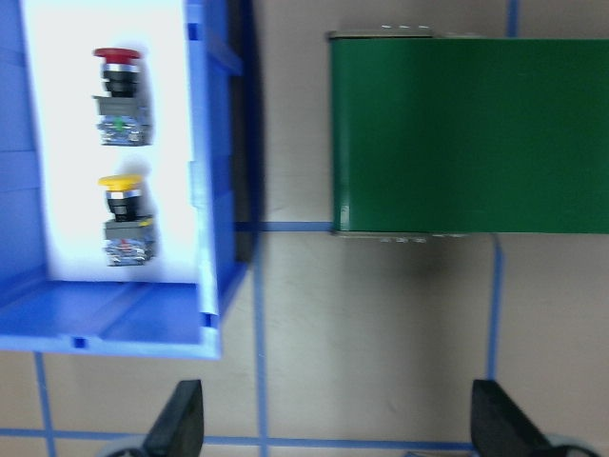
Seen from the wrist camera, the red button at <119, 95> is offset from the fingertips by 17 cm to the left.
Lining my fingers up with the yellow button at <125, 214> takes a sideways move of 17 cm to the left.
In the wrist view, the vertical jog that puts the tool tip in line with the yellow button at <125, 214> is 5 cm up.
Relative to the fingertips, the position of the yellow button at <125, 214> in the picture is higher.
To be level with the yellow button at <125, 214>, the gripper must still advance 23 cm.
